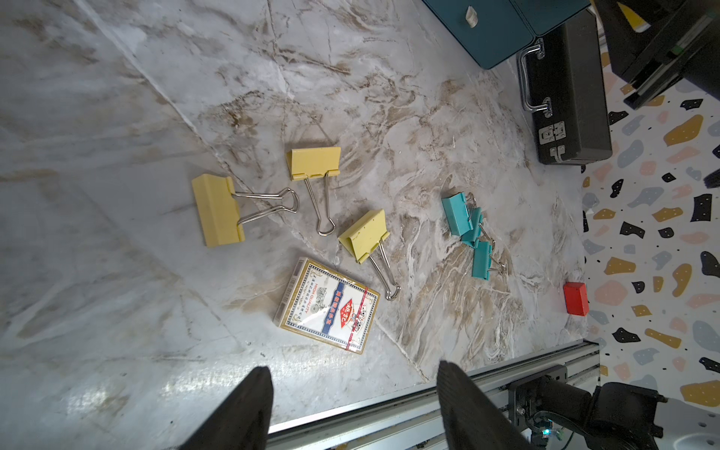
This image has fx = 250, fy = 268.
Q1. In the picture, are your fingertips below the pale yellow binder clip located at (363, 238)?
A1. yes

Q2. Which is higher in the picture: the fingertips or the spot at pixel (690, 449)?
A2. the fingertips

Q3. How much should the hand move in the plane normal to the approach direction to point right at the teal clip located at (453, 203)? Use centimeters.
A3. 12.8 cm to the right, then 2.7 cm down

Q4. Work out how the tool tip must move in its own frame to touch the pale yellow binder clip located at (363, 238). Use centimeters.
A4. 0.9 cm to the right, then 3.0 cm down, then 16.2 cm forward

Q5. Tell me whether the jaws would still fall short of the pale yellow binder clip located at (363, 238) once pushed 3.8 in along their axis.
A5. yes

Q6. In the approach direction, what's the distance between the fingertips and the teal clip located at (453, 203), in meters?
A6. 0.245 m

